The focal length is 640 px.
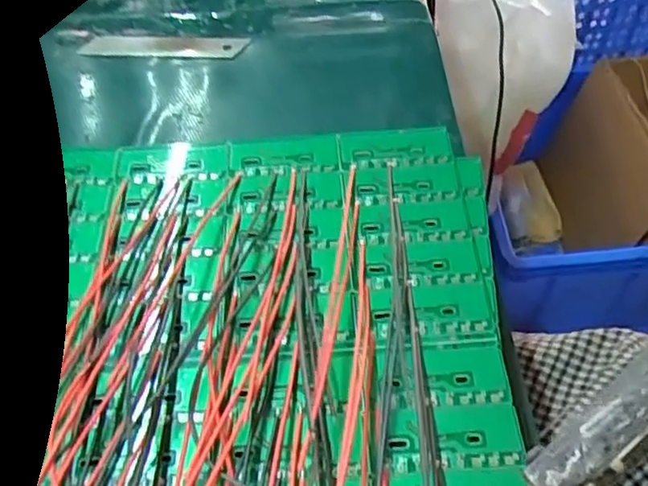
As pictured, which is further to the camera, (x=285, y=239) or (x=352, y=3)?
(x=352, y=3)

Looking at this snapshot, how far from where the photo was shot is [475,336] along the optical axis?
0.725ft

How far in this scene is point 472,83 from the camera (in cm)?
75.6

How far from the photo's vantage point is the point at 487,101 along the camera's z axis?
77.9cm

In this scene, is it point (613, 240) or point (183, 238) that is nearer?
point (183, 238)

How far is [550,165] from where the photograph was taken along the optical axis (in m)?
1.125

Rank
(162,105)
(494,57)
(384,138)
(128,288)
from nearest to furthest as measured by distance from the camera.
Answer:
1. (128,288)
2. (384,138)
3. (162,105)
4. (494,57)

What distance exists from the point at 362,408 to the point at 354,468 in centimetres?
1.9

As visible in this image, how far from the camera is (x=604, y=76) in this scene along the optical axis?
1033 millimetres

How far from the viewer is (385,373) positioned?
0.703 feet

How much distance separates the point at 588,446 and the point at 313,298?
0.108 meters

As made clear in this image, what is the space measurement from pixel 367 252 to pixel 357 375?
51 millimetres

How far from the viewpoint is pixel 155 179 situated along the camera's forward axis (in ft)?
0.884

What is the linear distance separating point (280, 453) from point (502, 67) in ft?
2.156

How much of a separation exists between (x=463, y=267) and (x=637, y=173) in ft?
3.152

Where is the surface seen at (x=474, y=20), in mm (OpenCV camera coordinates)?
(169, -249, 718)

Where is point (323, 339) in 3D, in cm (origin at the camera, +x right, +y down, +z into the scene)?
(0.0, 3.3, 22.3)

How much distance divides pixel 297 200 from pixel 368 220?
1.19 inches

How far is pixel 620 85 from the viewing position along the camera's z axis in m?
1.039

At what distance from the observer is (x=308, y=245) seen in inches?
9.74

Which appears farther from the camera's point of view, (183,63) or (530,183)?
(530,183)

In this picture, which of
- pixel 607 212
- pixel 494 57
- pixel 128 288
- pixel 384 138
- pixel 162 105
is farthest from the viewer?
pixel 607 212

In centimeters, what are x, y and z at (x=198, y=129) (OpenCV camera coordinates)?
(-7.0, -6.3, 35.6)
